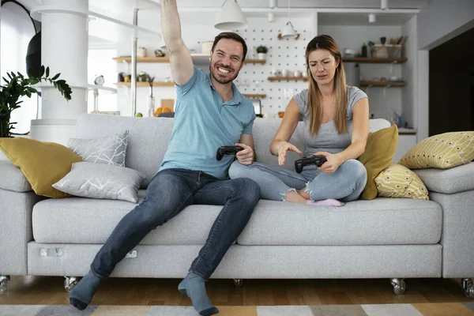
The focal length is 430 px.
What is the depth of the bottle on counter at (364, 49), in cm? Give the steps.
Edge pixels: (364, 42), (364, 57)
Actual size ≈ 22.8 cm
Apparent size = 57 - 42 = 15 px
Depth = focal length · actual size / apparent size = 430 · 22.8 / 15 = 653.6 cm
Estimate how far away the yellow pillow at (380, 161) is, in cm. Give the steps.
Edge pixels: (395, 124), (361, 199)
Actual size ≈ 38.4 cm
Apparent size = √((395 - 361)² + (199 - 124)²) = 82 px
Depth = focal length · actual size / apparent size = 430 · 38.4 / 82 = 201.4 cm
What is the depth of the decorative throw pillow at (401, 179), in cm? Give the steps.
Edge pixels: (375, 184), (426, 187)
Actual size ≈ 22.9 cm
Apparent size = √((426 - 375)² + (187 - 184)²) = 51 px
Depth = focal length · actual size / apparent size = 430 · 22.9 / 51 = 193.1 cm
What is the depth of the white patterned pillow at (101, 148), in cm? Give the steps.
Edge pixels: (68, 141), (127, 148)
Actual size ≈ 31.2 cm
Apparent size = √((127 - 68)² + (148 - 141)²) = 59 px
Depth = focal length · actual size / apparent size = 430 · 31.2 / 59 = 227.4 cm
